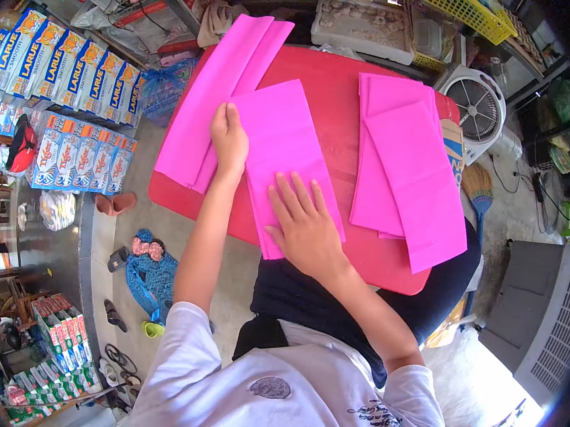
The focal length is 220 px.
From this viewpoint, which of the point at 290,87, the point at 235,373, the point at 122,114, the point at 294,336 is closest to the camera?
the point at 235,373

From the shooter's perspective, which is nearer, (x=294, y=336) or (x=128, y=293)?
(x=294, y=336)

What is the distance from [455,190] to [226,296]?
3.006 ft

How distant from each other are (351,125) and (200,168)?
0.303 metres

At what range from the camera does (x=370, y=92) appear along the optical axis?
13.20 inches

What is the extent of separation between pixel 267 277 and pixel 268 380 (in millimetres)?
307

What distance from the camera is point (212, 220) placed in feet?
1.135

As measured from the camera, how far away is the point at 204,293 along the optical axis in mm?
362

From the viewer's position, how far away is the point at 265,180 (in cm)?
38.0

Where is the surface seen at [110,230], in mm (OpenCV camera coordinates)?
(-988, 99, 960)

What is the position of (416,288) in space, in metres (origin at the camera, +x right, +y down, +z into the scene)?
(0.252, 0.141, 0.344)

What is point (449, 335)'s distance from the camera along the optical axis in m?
0.637

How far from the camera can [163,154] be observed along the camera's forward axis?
40.5 cm

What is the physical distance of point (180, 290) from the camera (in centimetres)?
34.4

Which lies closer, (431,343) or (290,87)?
(290,87)

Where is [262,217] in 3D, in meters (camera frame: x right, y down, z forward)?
(-0.039, 0.008, 0.385)

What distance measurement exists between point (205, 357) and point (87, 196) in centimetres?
134.2

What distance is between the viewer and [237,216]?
1.289 ft

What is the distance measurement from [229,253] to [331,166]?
0.652 m

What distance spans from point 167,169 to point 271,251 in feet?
0.903

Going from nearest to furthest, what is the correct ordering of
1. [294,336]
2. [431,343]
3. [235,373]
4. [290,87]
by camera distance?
[235,373], [290,87], [294,336], [431,343]

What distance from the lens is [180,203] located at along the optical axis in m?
0.428

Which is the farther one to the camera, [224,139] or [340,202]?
[340,202]
